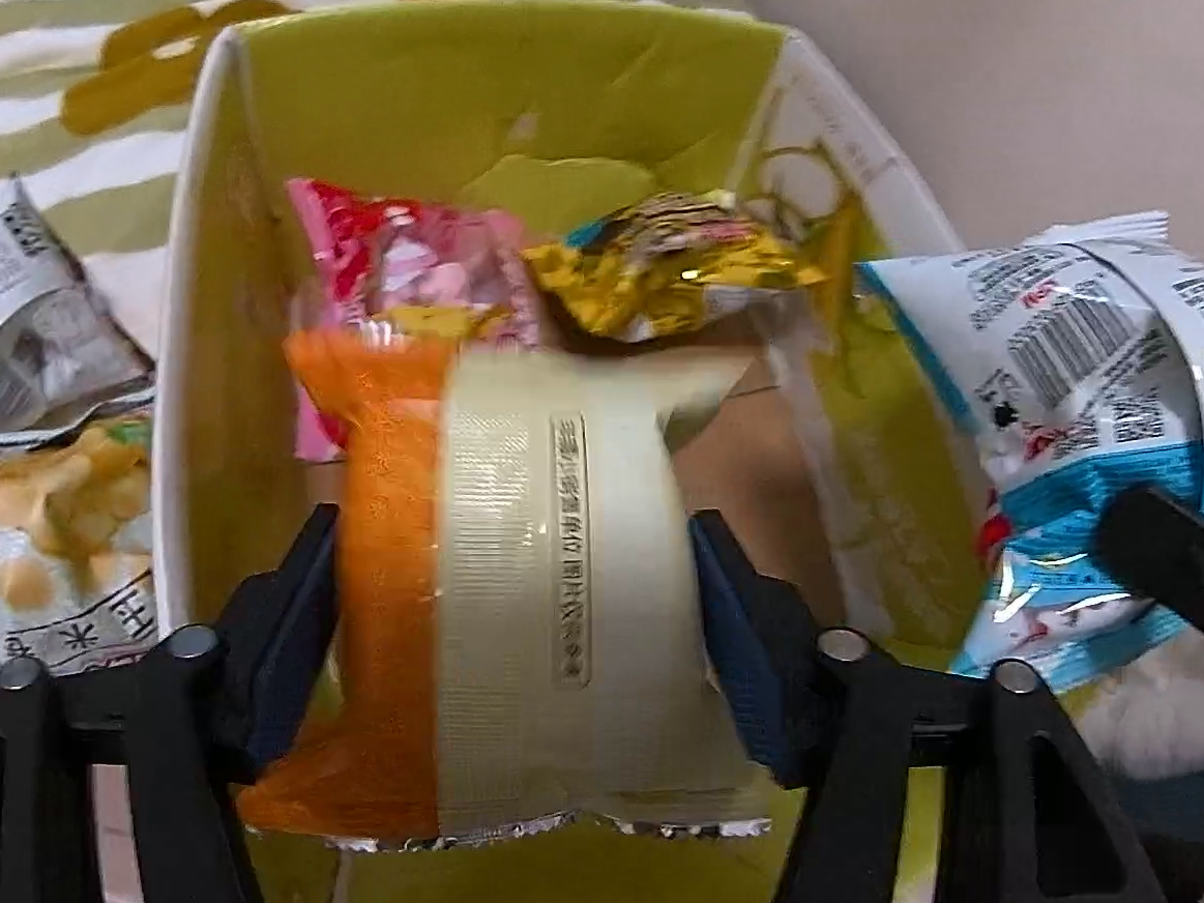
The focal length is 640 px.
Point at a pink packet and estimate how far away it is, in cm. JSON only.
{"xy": [391, 258], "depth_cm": 20.4}
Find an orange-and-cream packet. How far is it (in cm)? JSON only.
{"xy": [523, 665], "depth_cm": 7.7}
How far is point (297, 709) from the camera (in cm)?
7.1
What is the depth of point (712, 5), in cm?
80.0
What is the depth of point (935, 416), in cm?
20.1
